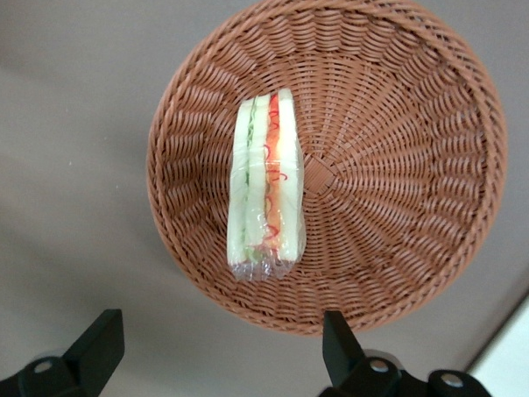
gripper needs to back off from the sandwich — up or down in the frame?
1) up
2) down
2
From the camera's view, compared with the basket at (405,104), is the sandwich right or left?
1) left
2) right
1
